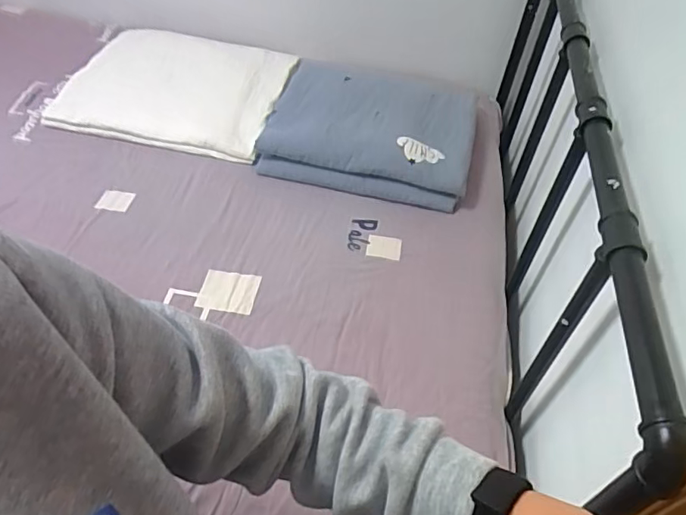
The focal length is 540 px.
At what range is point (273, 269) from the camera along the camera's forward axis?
4.022 ft

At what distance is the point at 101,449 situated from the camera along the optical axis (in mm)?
251

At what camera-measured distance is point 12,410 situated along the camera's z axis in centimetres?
22.7

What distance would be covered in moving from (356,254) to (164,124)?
0.667 m

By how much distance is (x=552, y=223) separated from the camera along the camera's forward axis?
1.100 metres

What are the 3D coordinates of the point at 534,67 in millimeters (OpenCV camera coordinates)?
(554, -549, 1546)

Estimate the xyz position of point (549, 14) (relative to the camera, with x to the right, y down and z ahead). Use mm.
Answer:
(527, -620, 1370)

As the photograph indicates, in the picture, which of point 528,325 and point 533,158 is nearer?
point 528,325

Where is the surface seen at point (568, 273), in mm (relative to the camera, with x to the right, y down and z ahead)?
(480, 33, 1142)

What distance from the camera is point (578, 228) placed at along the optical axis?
3.508 feet

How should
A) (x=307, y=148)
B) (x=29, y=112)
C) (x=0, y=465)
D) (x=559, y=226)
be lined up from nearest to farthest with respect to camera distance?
(x=0, y=465) → (x=559, y=226) → (x=307, y=148) → (x=29, y=112)

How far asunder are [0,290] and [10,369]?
0.111 feet

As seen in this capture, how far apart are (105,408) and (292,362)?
0.555 ft

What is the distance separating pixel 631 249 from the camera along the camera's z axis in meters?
0.669

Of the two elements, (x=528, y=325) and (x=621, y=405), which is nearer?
(x=621, y=405)

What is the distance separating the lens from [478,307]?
1.187m

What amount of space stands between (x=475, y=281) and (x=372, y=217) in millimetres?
309

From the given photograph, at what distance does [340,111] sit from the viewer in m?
1.449

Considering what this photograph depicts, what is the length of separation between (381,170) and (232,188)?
0.398 m

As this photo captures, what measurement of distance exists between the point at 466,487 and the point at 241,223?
1.093m

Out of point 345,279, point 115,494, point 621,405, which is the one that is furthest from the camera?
point 345,279

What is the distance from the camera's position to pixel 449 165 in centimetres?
137.5

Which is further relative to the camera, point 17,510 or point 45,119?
point 45,119
